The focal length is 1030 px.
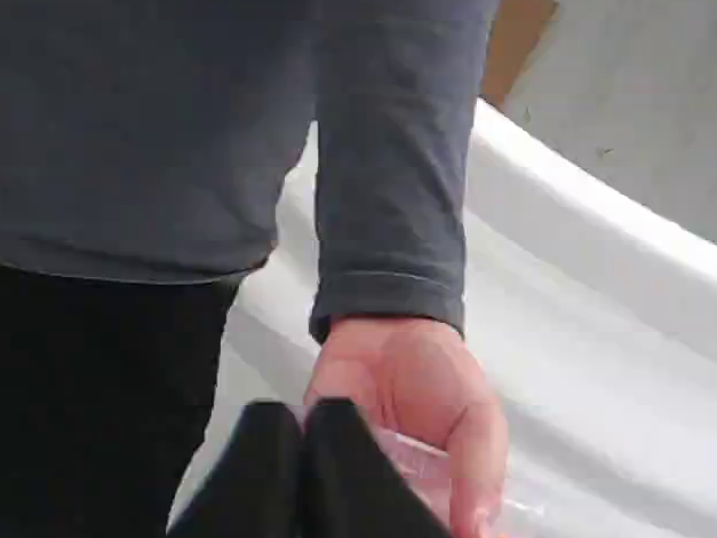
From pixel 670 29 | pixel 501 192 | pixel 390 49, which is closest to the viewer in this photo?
pixel 390 49

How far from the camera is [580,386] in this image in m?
1.23

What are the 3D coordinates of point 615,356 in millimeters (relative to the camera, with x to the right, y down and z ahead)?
(298, 101, 1231)

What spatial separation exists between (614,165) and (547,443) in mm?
4457

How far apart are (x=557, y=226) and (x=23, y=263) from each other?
66.3 cm

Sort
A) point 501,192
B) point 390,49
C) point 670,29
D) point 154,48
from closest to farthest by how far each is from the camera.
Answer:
1. point 390,49
2. point 154,48
3. point 501,192
4. point 670,29

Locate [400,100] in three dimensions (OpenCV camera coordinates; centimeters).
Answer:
(2.0, -8.1, 49.4)

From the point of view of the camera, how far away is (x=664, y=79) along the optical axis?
5.38 metres

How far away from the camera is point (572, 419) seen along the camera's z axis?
1226mm

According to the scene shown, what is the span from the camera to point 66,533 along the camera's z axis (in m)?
0.77

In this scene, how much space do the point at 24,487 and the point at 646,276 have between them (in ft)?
2.42

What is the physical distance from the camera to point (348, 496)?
93 mm

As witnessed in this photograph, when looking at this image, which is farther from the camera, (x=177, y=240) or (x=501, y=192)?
(x=501, y=192)

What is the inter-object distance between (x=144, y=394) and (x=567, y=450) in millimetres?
636

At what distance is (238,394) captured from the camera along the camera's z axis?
1.25 metres

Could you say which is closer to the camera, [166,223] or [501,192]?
[166,223]

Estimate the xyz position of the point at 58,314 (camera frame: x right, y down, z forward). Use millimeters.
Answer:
(-212, 32, 720)

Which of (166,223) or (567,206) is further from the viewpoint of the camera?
(567,206)

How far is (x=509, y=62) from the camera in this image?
5368 millimetres

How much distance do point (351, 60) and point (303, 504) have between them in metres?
0.43

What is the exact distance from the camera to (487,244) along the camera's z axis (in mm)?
1179

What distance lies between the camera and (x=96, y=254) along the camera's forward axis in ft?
2.28

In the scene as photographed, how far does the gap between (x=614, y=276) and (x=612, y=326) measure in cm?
6.5
